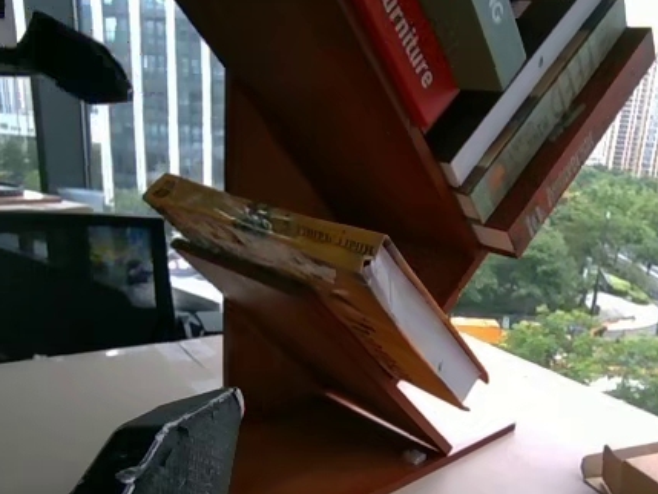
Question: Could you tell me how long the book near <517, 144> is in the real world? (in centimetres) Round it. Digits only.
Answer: 16

